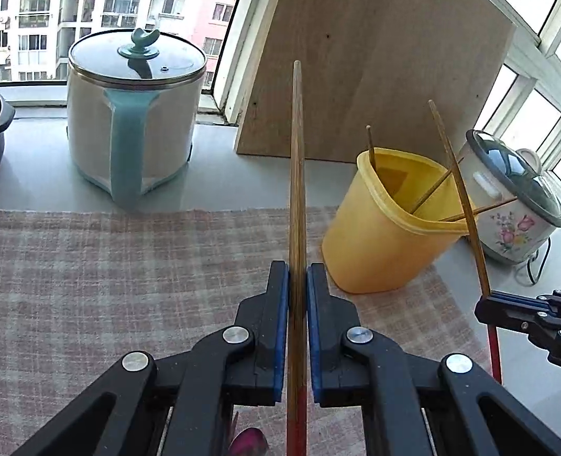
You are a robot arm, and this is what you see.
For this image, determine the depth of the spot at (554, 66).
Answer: The camera is 68.8 cm from the spot at (554, 66).
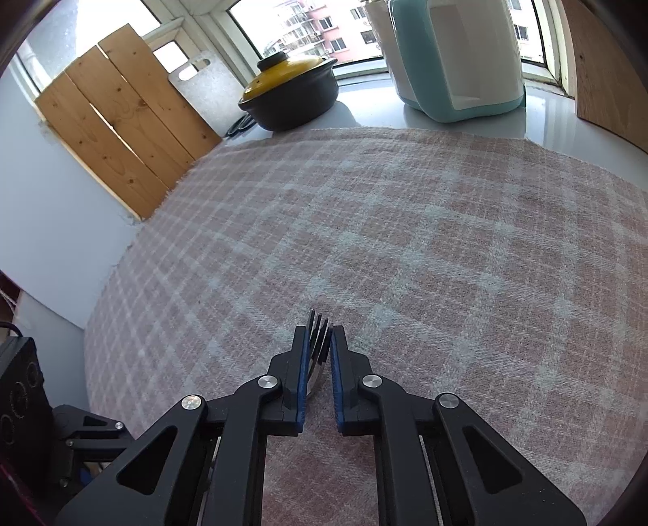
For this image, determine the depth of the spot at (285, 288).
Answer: The camera is 17.0 cm from the spot at (285, 288).
